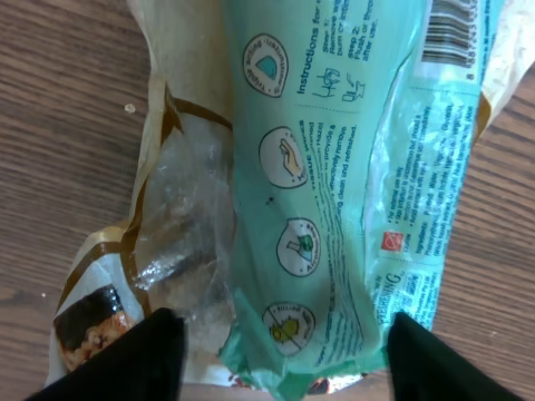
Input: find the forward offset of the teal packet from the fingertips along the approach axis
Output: 1.5 cm.
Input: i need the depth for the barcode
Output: 8.5 cm.
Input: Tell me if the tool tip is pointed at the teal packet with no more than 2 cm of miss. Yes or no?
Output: No.
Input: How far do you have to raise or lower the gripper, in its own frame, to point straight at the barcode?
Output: Up by 7.2 cm.
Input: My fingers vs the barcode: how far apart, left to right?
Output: Right by 4.1 cm.
